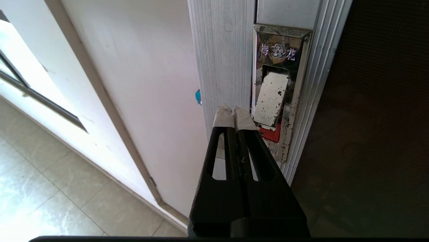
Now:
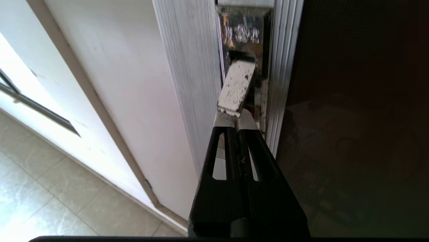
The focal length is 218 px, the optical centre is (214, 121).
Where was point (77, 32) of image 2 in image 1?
[90, 30]
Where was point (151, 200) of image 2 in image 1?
[155, 198]
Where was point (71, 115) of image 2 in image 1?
[79, 111]
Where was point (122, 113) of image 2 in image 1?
[130, 111]
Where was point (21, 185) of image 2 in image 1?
[27, 177]
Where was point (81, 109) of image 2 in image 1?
[90, 105]
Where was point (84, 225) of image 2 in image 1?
[88, 219]
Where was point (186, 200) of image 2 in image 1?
[189, 199]
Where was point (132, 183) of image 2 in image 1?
[136, 179]
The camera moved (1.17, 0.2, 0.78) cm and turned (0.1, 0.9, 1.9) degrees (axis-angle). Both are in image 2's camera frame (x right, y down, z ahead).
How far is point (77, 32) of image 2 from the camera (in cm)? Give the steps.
In image 1: (90, 30)
Lens distortion: small
Corrected for the turn = (90, 30) rotated by (-0.1, -0.9, -1.9) degrees = (83, 34)
Disparity in x = 83 − 77 = 6 px, too small to triangulate
Estimated depth ≈ 57.7 cm
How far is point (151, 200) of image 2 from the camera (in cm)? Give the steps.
In image 1: (155, 198)
Lens distortion: small
Corrected for the turn = (155, 198) rotated by (-0.1, -0.9, -1.9) degrees = (154, 201)
Disparity in x = 154 − 151 = 3 px, too small to triangulate
Estimated depth ≈ 134.9 cm
